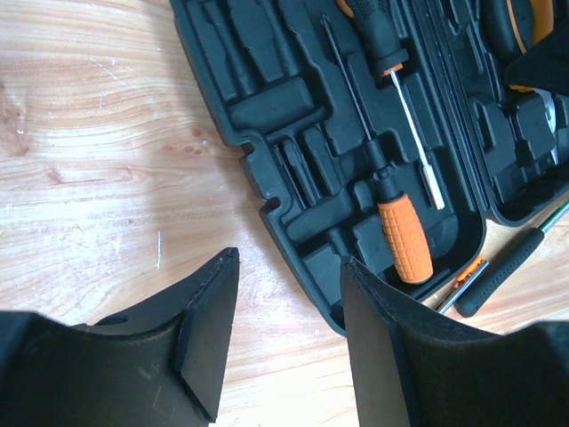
Question: To tow the black-handled screwdriver at pixel (x=514, y=255) over to the orange-handled screwdriver at pixel (x=404, y=231), which way should the robot drag it, left or right? Answer in JSON.
Answer: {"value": "left"}

Question: Someone directly behind the camera, looking where it looks, wants to face the black-handled screwdriver at pixel (x=514, y=255). Should they turn right or left? Answer in JSON.
Answer: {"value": "right"}

Question: Starting a slow upward pan at the bottom of the picture, which would a viewer see before the other: the orange-handled screwdriver at pixel (x=404, y=231) or the thin screwdriver at pixel (x=370, y=15)? Answer in JSON.
Answer: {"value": "the orange-handled screwdriver"}

Question: To close up the packing gap between the gripper and the thin screwdriver at pixel (x=370, y=15), which direction should the thin screwdriver at pixel (x=370, y=15) be pushed, as seen from the camera, right or left? Answer in JSON.
Answer: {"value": "left"}

